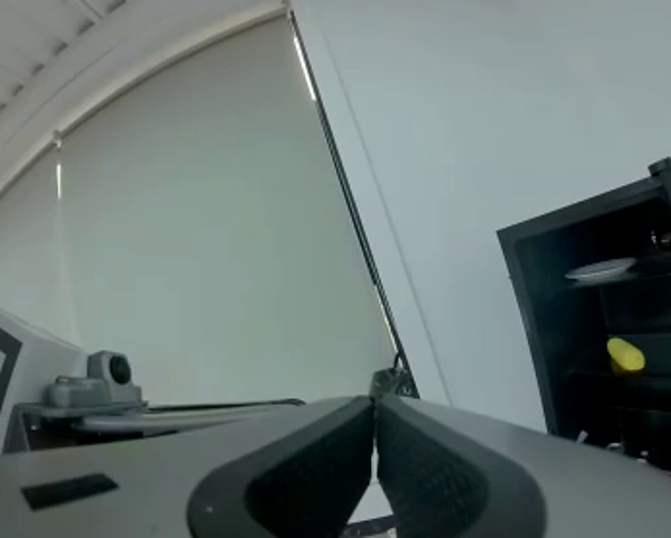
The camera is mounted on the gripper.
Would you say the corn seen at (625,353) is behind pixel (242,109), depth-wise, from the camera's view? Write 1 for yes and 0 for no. 0
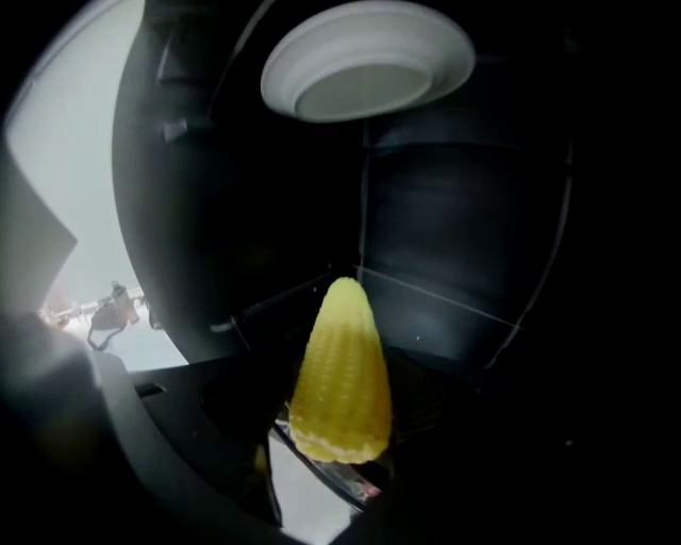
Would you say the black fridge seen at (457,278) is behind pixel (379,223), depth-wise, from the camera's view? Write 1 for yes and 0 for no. 0
